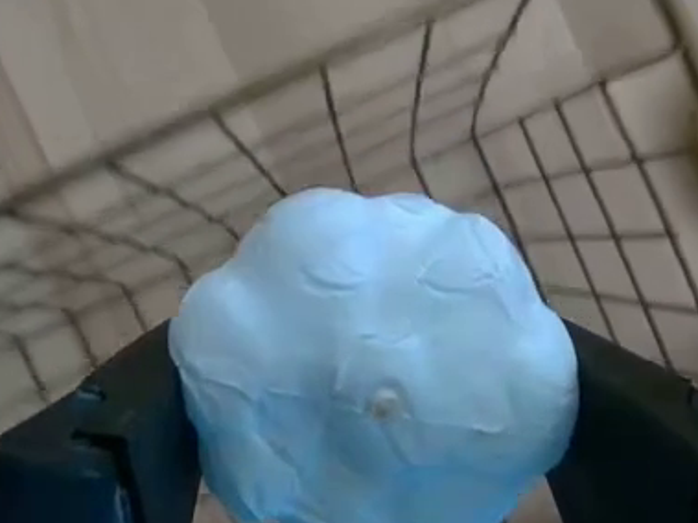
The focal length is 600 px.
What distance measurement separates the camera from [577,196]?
0.26 meters

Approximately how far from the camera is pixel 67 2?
0.851 ft

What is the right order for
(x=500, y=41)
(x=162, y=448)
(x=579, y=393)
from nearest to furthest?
(x=162, y=448)
(x=579, y=393)
(x=500, y=41)

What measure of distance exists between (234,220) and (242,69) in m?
0.07

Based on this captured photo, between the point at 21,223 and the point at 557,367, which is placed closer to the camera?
the point at 557,367

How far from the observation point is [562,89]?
0.26 meters

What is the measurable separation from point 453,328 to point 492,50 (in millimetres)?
212

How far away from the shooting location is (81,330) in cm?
27.5

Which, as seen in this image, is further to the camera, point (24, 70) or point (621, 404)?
point (24, 70)

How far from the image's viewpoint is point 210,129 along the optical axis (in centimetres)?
26.4

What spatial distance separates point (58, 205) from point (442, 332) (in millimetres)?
244

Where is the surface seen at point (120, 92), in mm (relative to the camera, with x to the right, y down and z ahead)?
(-104, -76, 263)

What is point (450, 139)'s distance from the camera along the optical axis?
0.860 feet

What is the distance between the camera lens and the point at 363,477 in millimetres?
79

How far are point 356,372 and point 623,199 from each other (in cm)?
22.7

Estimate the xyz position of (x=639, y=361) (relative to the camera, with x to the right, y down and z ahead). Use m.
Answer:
(0.039, 0.013, 0.082)

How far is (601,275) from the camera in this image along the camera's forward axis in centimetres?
26.7

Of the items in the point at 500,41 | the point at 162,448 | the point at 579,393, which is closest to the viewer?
the point at 162,448

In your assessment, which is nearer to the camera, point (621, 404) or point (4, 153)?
point (621, 404)

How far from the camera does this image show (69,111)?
0.27 m

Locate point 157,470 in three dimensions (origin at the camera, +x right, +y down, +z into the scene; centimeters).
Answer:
(-1.9, 2.0, 5.8)

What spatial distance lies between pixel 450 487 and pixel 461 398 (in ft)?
0.04

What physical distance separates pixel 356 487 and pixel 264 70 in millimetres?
218
